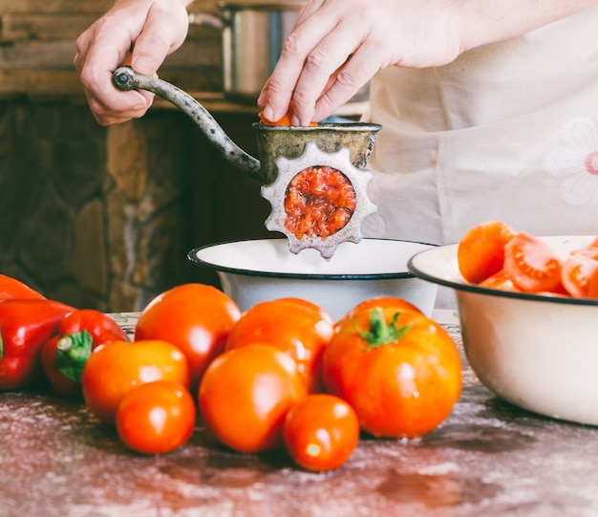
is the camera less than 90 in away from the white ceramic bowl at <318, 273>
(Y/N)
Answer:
Y
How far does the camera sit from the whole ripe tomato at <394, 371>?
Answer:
It's 34.1 in away.
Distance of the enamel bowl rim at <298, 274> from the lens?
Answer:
41.4 in.
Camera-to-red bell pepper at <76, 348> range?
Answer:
About 37.3 in from the camera.
